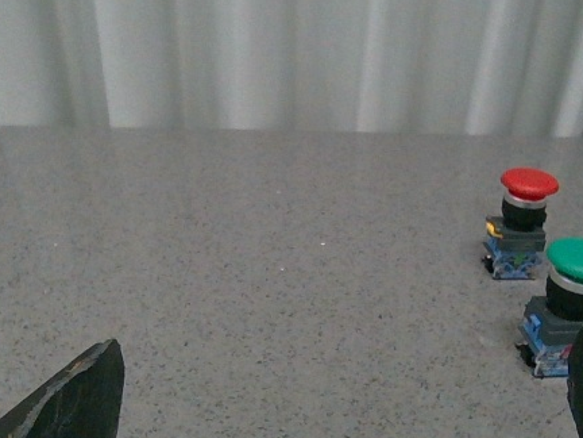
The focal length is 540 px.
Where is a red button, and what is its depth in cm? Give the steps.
Pixel: (532, 184)
Edges: (504, 184), (558, 184)
Apparent size = 558 - 504 = 54 px
Real size ≈ 3.6 cm
Depth = focal length · real size / apparent size = 540 · 3.6 / 54 = 36.0 cm
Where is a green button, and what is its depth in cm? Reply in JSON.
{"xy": [582, 258], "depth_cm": 28.4}
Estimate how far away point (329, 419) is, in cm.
28.1
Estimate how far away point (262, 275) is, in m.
0.403
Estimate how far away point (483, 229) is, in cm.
46.9
